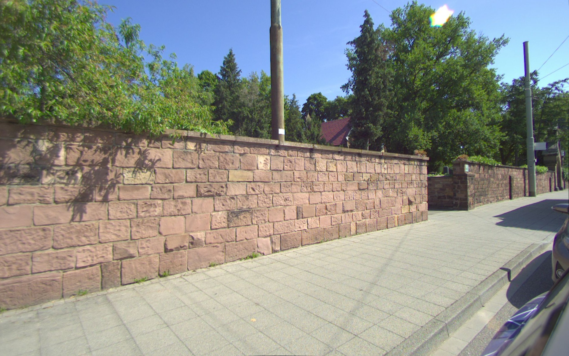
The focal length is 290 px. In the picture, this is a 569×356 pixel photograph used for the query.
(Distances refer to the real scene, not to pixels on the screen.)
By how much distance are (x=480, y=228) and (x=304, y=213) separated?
5.51m

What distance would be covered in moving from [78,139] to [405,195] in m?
7.83

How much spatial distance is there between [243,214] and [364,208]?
3431mm

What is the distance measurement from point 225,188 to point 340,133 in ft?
151

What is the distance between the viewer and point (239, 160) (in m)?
4.79

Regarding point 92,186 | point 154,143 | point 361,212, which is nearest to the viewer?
point 92,186

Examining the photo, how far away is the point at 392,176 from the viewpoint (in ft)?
26.0

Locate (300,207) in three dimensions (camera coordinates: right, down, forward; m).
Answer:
(0.38, 0.61, 5.64)

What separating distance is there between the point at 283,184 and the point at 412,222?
5.11 metres

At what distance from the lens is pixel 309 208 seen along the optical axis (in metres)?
5.81

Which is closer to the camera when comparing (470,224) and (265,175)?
(265,175)

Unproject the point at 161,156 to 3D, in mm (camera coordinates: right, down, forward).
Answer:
(-1613, -230, 3972)

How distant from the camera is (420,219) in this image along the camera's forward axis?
29.2 feet

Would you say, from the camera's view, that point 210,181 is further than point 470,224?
No

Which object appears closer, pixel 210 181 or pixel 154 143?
pixel 154 143

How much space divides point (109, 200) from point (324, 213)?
3923 millimetres

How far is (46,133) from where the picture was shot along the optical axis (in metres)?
3.20

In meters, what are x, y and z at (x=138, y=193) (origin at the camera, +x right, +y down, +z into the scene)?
(-1.83, 0.23, 3.77)

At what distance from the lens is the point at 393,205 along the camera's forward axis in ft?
26.1

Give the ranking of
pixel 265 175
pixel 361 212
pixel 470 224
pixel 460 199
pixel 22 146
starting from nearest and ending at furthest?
pixel 22 146 → pixel 265 175 → pixel 361 212 → pixel 470 224 → pixel 460 199

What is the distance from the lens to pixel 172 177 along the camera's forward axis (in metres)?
4.07

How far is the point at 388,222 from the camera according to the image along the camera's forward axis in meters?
7.75

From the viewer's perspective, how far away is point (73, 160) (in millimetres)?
3339
